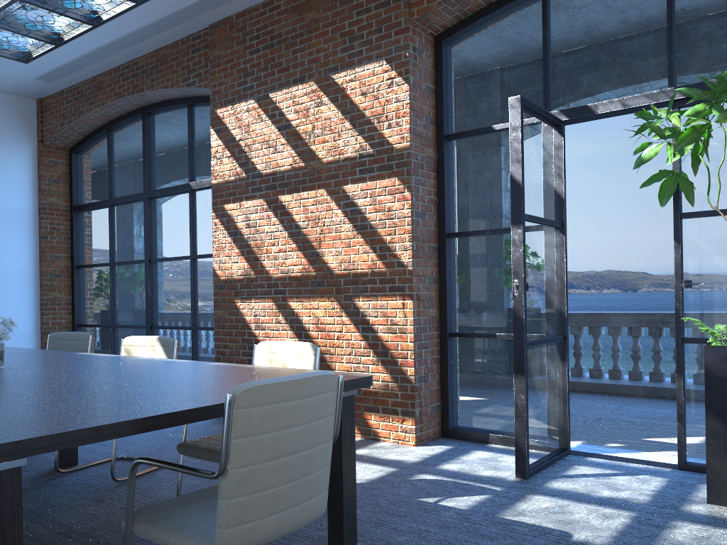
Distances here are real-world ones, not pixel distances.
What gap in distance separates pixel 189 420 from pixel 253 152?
4321mm

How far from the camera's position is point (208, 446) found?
336 cm

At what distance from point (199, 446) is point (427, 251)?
2.54 m

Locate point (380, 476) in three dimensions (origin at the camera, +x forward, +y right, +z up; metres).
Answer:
(4.15, 0.11, -1.18)

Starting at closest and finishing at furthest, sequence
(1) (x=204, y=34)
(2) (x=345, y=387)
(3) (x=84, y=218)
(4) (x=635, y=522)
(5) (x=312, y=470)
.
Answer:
(5) (x=312, y=470)
(2) (x=345, y=387)
(4) (x=635, y=522)
(1) (x=204, y=34)
(3) (x=84, y=218)

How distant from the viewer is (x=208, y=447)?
3.34m

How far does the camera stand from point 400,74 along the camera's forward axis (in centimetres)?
500

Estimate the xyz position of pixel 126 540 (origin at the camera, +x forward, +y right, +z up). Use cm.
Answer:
(225, -85, -87)

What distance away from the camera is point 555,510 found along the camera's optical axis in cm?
344

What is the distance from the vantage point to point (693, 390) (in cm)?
418

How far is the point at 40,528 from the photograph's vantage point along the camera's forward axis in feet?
10.8

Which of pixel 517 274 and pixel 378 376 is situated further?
pixel 378 376

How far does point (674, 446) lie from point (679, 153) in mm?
2315

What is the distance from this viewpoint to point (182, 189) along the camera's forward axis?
7.40m

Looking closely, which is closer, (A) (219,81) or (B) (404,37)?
(B) (404,37)

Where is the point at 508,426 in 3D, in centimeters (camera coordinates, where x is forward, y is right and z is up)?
(499, 115, -102)

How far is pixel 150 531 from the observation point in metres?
2.19

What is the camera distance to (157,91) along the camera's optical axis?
714 centimetres

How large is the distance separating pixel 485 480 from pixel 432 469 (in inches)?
16.2

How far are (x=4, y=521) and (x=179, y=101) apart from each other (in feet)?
21.1

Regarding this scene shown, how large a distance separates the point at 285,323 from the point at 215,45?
9.69 feet

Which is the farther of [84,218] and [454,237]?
[84,218]

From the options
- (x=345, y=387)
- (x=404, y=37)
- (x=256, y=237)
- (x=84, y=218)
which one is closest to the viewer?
(x=345, y=387)
